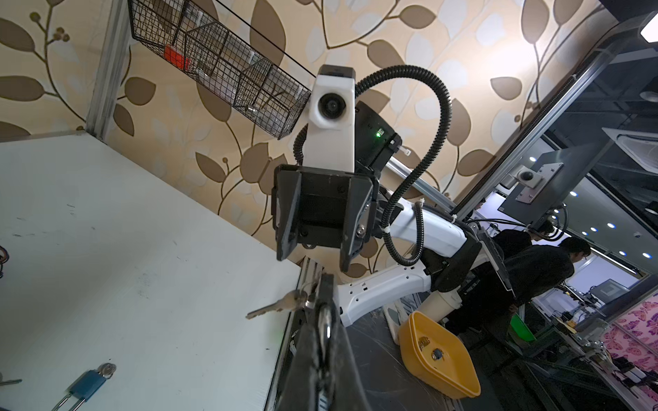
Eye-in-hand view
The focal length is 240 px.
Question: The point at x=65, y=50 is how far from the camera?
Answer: I'd say 53.2 centimeters.

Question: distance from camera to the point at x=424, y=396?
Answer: The depth is 63.7 centimeters.

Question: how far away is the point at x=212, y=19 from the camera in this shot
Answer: 57.8 centimeters, roughly.

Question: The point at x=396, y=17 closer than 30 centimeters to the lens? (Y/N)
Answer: N

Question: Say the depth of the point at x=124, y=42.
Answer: Roughly 61.6 centimeters.

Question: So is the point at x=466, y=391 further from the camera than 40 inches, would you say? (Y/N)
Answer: N

